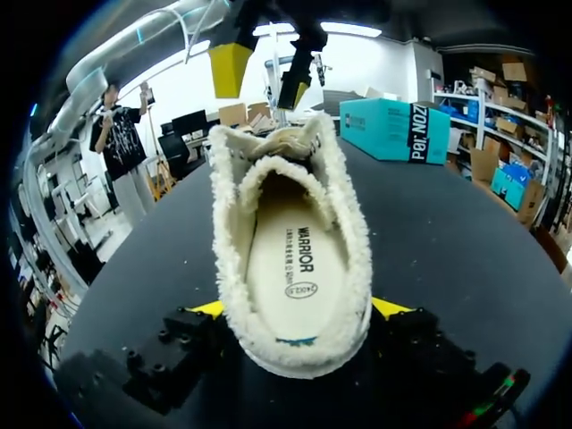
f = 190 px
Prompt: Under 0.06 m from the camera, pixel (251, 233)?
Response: No.

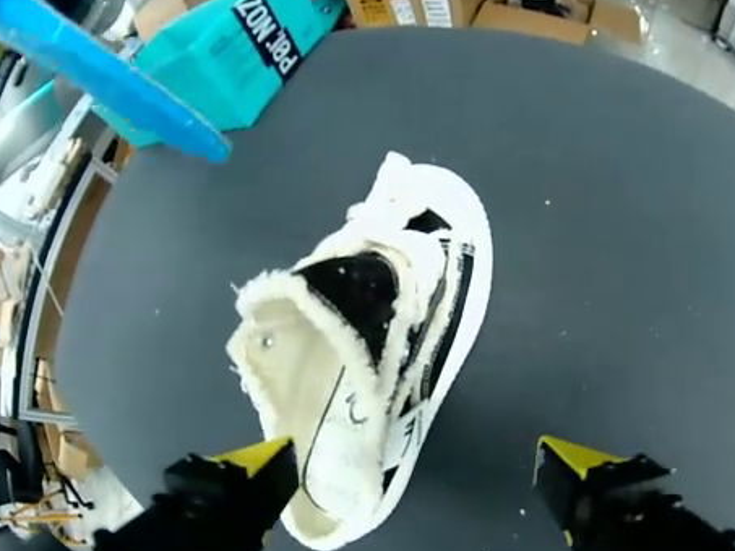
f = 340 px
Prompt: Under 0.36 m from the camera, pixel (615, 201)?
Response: Yes.

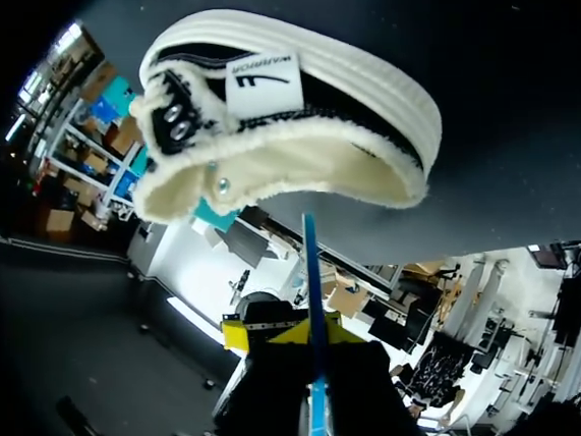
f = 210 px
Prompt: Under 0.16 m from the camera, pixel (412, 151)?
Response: Yes.

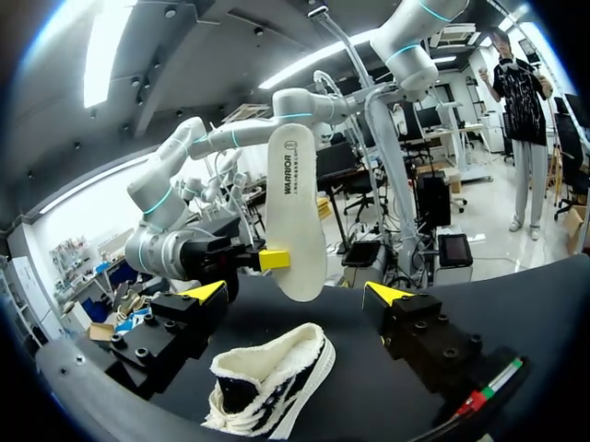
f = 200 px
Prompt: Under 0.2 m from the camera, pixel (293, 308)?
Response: No.

